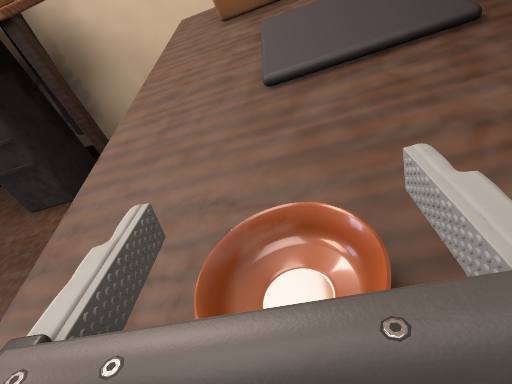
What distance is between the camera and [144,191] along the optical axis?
37.2cm

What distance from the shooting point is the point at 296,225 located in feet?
0.76

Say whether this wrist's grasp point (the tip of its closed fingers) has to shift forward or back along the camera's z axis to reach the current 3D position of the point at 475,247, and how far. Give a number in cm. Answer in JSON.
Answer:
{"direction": "back", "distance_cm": 6.1}

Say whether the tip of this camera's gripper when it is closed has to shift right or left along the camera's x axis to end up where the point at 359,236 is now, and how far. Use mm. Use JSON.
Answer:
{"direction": "right", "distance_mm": 52}

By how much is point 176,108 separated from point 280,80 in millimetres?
167

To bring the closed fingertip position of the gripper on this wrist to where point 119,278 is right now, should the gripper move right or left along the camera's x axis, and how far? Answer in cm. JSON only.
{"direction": "left", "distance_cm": 5.6}

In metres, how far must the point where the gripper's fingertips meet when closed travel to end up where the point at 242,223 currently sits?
0.08

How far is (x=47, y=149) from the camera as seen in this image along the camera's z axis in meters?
1.93

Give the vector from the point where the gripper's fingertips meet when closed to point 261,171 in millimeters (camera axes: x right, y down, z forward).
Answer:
(-3, -21, 176)

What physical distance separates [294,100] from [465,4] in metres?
0.23

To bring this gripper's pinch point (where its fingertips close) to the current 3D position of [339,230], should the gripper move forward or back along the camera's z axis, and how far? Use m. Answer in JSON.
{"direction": "forward", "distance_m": 0.063}

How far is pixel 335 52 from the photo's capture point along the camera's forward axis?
0.43 meters

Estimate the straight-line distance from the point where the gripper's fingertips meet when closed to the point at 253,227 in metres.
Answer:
0.08

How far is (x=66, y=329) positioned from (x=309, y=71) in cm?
41.5

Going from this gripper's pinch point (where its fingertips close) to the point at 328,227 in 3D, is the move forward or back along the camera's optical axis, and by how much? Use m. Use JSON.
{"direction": "forward", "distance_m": 0.069}

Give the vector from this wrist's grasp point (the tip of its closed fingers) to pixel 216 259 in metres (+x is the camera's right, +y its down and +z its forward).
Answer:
(-0.033, 0.041, 0.067)

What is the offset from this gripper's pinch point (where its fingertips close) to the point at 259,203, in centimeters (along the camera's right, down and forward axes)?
(-0.5, 0.8, 14.3)

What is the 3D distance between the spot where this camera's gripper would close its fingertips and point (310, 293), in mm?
85

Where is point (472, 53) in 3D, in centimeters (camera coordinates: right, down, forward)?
(22.5, -14.4, 35.8)

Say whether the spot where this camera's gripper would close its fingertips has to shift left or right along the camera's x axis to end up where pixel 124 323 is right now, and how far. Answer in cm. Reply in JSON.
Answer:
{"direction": "left", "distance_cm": 5.4}
